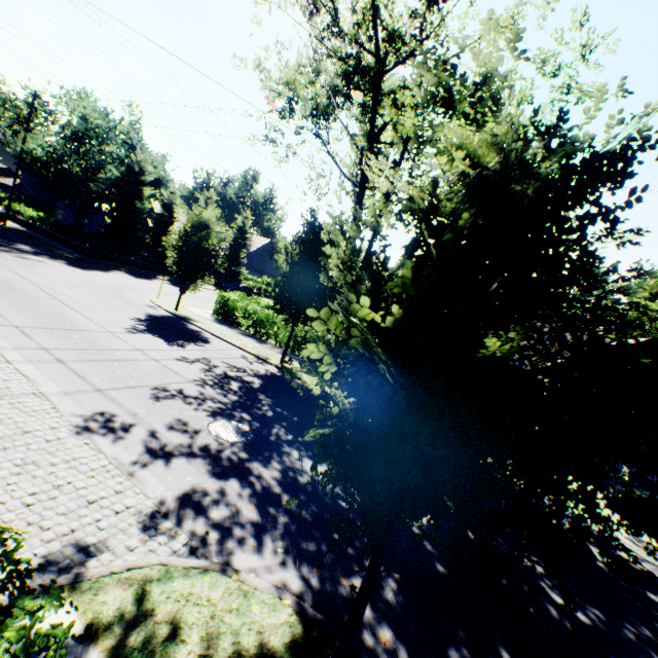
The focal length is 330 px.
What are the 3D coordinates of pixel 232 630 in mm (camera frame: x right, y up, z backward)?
(-1088, -3416, -3725)

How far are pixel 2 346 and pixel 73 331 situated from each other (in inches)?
107

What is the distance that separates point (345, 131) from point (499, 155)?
2536 cm

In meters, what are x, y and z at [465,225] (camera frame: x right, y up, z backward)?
(1.04, 0.79, -2.52)

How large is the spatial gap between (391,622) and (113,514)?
13.9ft

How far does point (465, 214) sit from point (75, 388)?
8952 millimetres

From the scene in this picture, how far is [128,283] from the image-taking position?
2336 cm

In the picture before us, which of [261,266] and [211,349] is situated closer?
[211,349]

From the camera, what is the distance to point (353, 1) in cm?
1522

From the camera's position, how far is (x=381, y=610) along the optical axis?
4.77m

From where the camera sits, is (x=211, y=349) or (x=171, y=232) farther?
(x=171, y=232)

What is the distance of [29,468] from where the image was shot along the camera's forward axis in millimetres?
4984

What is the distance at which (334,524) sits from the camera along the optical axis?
2586mm

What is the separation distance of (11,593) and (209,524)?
3581 millimetres

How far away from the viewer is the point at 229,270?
45.3 m

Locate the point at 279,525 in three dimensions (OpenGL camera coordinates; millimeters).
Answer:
(-855, -3376, -5641)

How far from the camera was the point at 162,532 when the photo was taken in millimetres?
4746

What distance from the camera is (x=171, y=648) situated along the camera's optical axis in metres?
3.37

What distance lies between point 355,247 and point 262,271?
7594 cm

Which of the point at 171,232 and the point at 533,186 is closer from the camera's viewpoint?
the point at 533,186

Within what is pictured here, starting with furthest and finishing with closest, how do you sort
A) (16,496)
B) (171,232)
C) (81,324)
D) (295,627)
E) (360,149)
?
(171,232)
(360,149)
(81,324)
(16,496)
(295,627)

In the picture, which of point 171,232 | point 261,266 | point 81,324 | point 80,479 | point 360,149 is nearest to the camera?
point 80,479

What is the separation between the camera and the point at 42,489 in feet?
15.4
